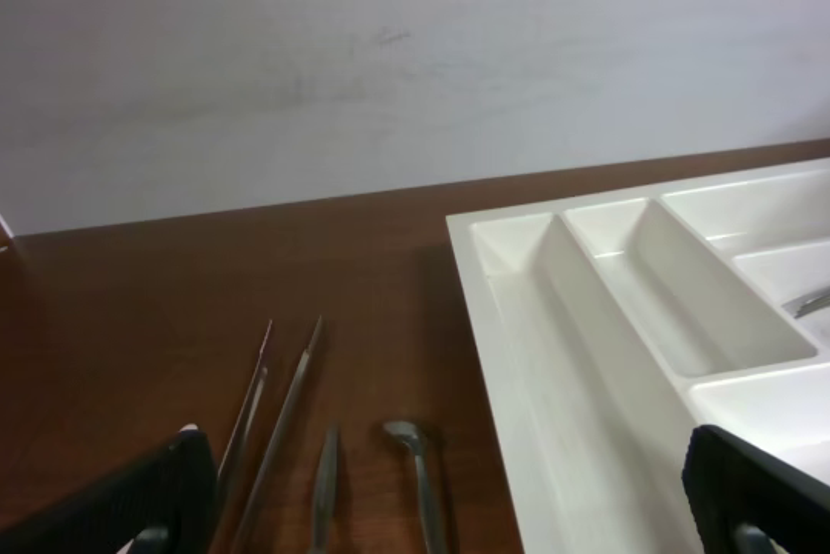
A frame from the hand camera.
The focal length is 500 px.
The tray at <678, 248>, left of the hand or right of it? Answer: right
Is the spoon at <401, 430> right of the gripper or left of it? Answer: left
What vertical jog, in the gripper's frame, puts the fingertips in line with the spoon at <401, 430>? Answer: down: 14.2 cm
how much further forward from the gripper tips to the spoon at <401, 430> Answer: 15.9 cm
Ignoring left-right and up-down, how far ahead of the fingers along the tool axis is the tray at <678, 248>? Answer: 28.5 cm
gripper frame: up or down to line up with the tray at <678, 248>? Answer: down
